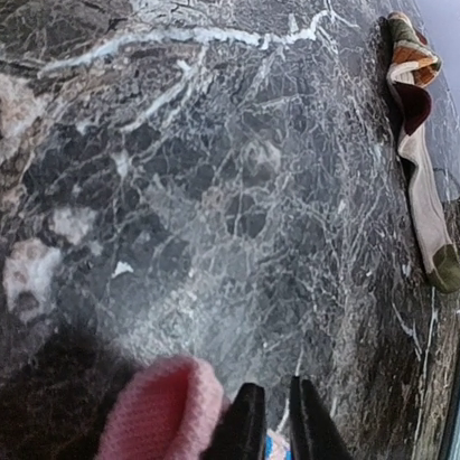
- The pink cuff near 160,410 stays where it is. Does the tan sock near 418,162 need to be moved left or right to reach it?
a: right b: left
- b: left
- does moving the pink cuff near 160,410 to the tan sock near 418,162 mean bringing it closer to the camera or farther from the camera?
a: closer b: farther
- b: farther
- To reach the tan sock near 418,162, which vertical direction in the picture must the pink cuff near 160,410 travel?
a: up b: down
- a: up
